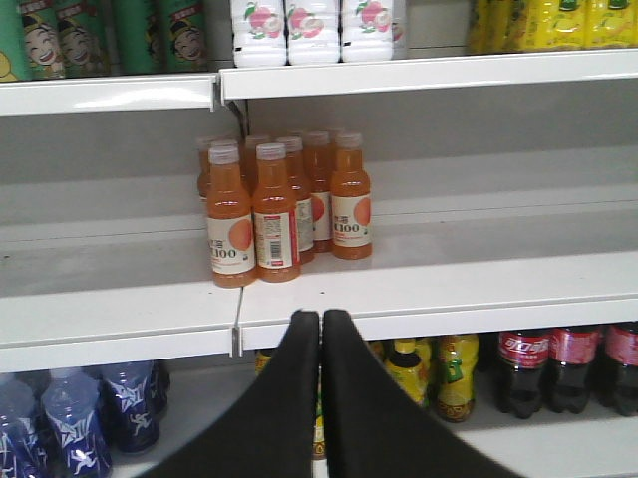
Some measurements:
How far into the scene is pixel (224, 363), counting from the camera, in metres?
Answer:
1.017 metres or so.
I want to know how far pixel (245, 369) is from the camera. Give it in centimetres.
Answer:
Its depth is about 100.6 centimetres.
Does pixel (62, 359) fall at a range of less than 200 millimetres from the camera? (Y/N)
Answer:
N
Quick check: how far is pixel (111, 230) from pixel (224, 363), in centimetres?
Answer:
That's roughly 35.2 centimetres.
